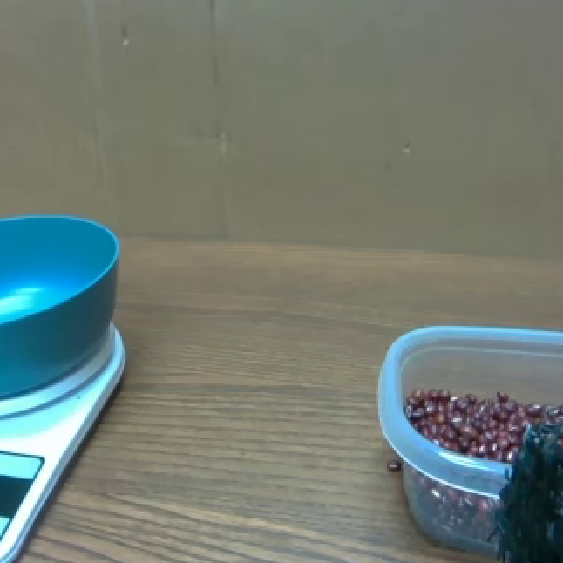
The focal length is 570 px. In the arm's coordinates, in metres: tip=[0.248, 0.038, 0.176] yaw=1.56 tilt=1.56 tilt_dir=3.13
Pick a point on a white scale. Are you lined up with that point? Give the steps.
White scale: pixel (20, 434)
Going straight down, the gripper lands: below the image
Gap right in the image: about -0.136 m
Gap up in the image: about 0.191 m
Image right, in the arm's axes = (cos(yaw), sin(yaw)) = (cos(1.56), sin(1.56)) = (0.011, 1.000)
Image up, in the arm's axes = (-sin(yaw), cos(yaw)) = (-1.000, 0.011)
Move = gap right * image right + gap up * image up = -0.136 * (0.011, 1.000) + 0.191 * (-1.000, 0.011) = (-0.192, -0.134) m
Goal = tip + move = (0.248, 0.038) + (-0.192, -0.134) = (0.056, -0.096) m
Length of the move = sqrt((-0.192)^2 + (-0.134)^2) = 0.234 m
Lined up (within 0.02 m)? 0.234 >= 0.02, so no
